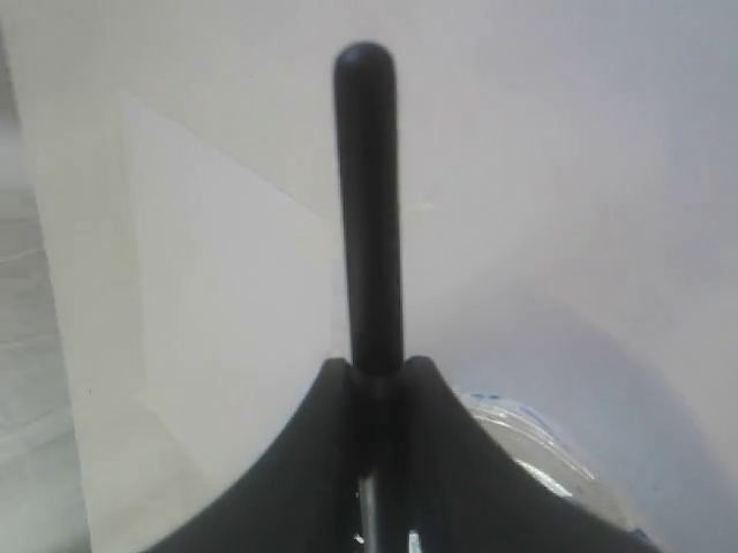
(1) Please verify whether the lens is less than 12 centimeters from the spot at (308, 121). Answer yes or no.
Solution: no
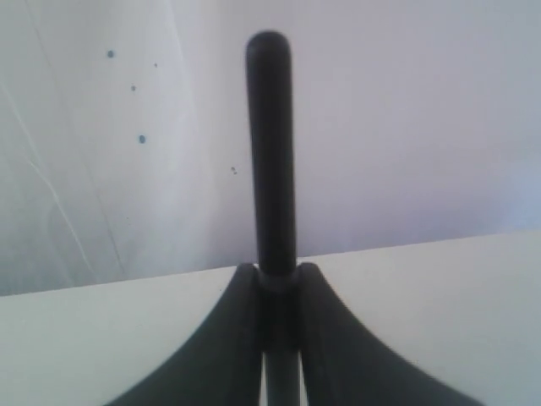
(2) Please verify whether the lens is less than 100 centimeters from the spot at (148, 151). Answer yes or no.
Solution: yes
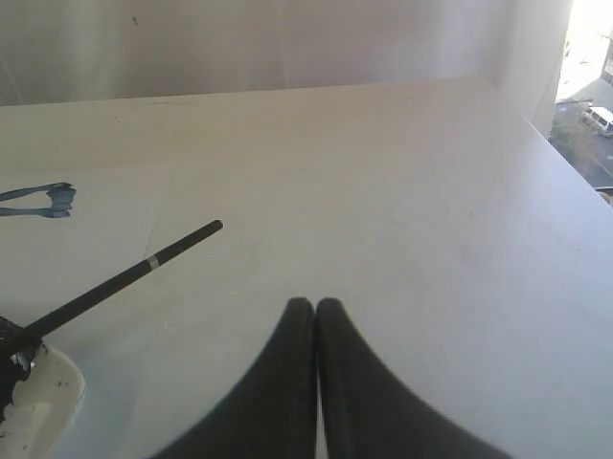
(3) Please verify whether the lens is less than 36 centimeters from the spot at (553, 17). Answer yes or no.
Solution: no
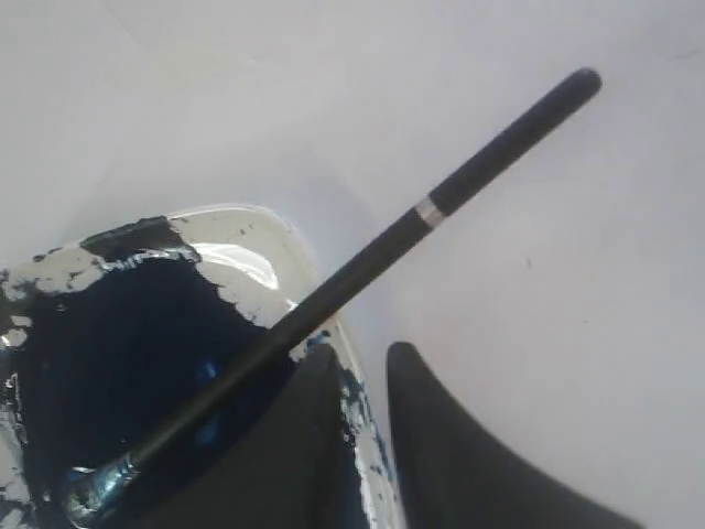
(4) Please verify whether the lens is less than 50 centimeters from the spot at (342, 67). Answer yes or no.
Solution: yes
